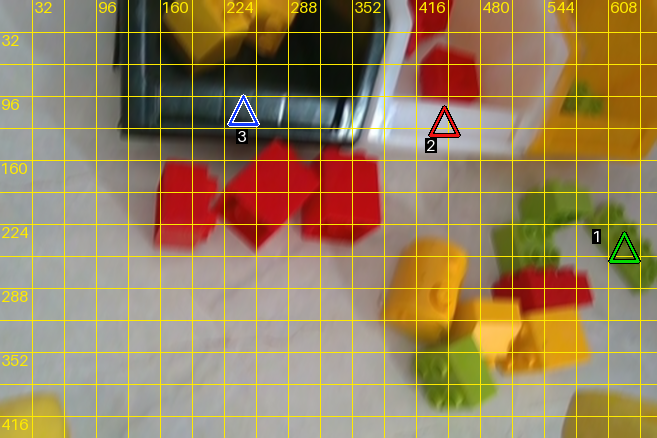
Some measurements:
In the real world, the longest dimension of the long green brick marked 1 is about 6.4cm.
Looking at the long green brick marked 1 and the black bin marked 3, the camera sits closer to the black bin.
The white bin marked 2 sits 28.1cm from the camera.
